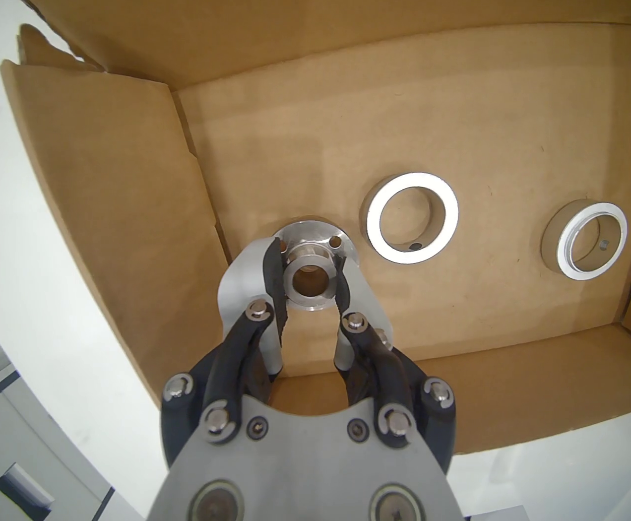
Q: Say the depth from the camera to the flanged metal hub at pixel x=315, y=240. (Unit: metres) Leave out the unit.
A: 0.136
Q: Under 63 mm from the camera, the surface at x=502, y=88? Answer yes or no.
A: No
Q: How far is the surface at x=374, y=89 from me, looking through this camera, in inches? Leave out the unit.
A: 4.8
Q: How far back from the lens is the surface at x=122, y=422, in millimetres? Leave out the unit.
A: 205
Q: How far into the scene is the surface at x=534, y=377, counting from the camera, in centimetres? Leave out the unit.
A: 15.2
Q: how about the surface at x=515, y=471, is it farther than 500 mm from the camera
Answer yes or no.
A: No
